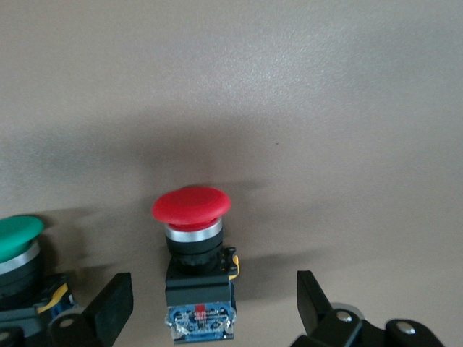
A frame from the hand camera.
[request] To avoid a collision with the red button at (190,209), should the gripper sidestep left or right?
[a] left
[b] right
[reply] b
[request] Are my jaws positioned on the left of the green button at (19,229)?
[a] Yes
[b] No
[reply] b
